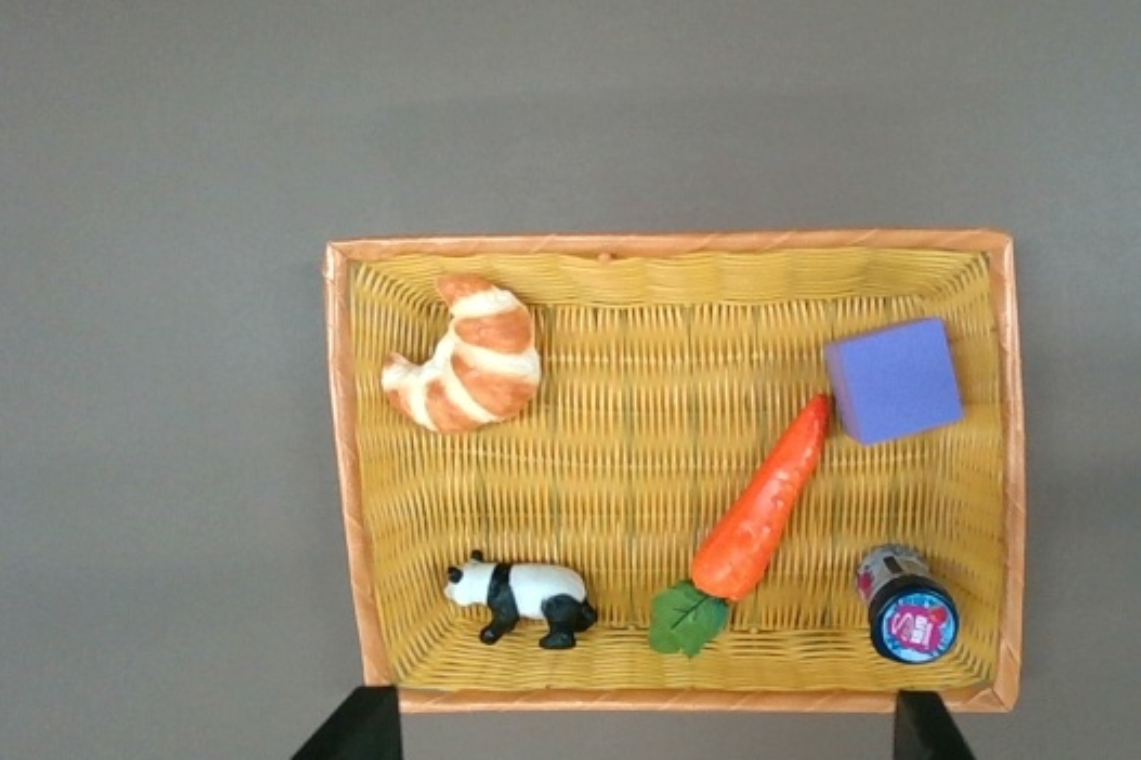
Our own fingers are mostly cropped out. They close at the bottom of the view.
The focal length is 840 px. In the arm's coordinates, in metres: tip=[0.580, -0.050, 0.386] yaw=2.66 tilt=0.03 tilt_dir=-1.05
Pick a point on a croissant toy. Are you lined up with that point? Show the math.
Croissant toy: at (479, 380)
Where the gripper would land: (699, 475)
Offset right in the picture ≈ -0.128 m
Offset up in the picture ≈ 0.065 m
Picture right, in the arm's axes = (cos(yaw), sin(yaw)) = (cos(2.66), sin(2.66)) = (-0.886, 0.463)
Picture up, in the arm's axes = (-sin(yaw), cos(yaw)) = (-0.463, -0.886)
Move = offset right * picture right + offset up * picture up = -0.128 * (-0.886, 0.463) + 0.065 * (-0.463, -0.886) = (0.083, -0.117) m
Target = tip + move = (0.580, -0.050) + (0.083, -0.117) = (0.663, -0.167) m
Distance to move = sqrt(0.083^2 + (-0.117)^2) = 0.143 m
Lined up (within 0.02 m)? 0.143 >= 0.02, so no
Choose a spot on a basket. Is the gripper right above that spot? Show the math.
Basket: at (680, 343)
Where the gripper would land: (699, 475)
Offset right in the picture ≈ -0.010 m
Offset up in the picture ≈ 0.086 m
Picture right, in the arm's axes = (cos(yaw), sin(yaw)) = (cos(2.66), sin(2.66)) = (-0.886, 0.463)
Picture up, in the arm's axes = (-sin(yaw), cos(yaw)) = (-0.463, -0.886)
Move = offset right * picture right + offset up * picture up = -0.010 * (-0.886, 0.463) + 0.086 * (-0.463, -0.886) = (-0.031, -0.081) m
Target = tip + move = (0.580, -0.050) + (-0.031, -0.081) = (0.549, -0.131) m
Distance to move = sqrt((-0.031)^2 + (-0.081)^2) = 0.087 m
Lined up (within 0.02 m)? 0.087 >= 0.02, so no
